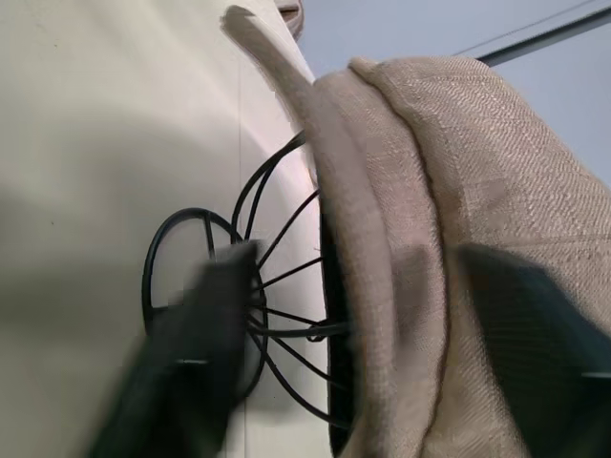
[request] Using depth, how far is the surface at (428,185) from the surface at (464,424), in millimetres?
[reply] Taking depth into account, the surface at (428,185) and the surface at (464,424) are 71 millimetres apart.
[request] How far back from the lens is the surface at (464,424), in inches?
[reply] Along the camera's viewing axis, the surface at (464,424) is 4.1 inches out.
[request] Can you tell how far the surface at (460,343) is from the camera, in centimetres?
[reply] The range from the camera to the surface at (460,343) is 10.7 centimetres.
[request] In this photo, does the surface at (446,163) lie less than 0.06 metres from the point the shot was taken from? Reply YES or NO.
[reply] NO
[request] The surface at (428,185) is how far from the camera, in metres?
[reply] Seen from the camera, the surface at (428,185) lies at a depth of 0.121 metres.
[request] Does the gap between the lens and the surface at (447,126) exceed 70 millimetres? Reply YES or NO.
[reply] YES
